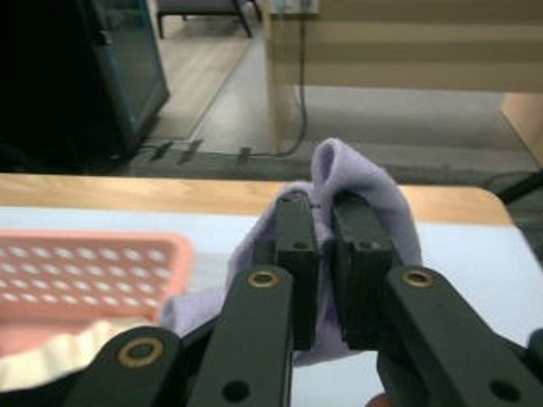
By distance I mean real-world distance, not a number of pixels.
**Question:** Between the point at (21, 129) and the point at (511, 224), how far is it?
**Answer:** 1594 mm

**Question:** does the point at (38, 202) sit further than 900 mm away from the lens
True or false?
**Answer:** false

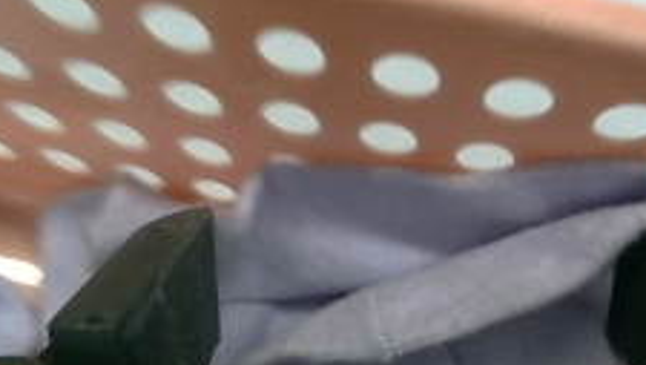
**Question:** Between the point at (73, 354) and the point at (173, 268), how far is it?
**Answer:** 18 mm

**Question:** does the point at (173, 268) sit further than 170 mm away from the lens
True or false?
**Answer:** false

